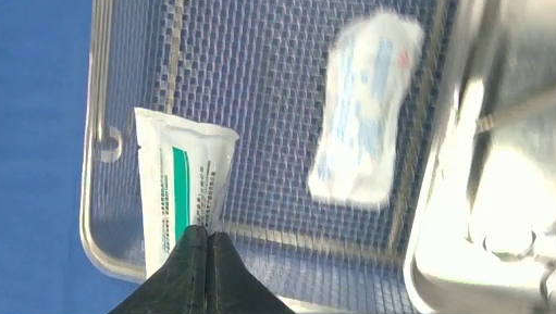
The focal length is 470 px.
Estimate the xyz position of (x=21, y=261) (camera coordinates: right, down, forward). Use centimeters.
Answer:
(-19.7, 8.0, 33.5)

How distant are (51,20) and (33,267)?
0.184 m

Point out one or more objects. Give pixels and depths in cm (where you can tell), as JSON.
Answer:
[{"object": "white-green packet", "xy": [180, 190], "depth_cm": 14.3}, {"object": "mesh tray", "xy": [94, 136]}]

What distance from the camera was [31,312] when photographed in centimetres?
33.9

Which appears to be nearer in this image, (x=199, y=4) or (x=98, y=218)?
(x=98, y=218)

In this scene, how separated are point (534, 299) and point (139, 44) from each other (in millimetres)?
286

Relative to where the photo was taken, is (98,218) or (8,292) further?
(8,292)

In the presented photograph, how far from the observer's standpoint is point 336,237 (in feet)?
0.998

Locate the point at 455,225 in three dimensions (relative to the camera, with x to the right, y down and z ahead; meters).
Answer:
(0.104, 0.041, 0.292)

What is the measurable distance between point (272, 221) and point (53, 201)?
0.531ft

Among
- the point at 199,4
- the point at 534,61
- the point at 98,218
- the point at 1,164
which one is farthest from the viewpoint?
the point at 1,164

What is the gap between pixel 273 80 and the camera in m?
0.299

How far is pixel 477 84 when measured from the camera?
283mm

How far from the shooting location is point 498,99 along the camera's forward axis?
0.282m

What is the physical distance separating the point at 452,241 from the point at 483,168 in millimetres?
46

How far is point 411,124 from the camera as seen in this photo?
0.292 m

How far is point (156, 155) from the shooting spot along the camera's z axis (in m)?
0.143

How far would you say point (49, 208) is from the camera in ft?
1.076
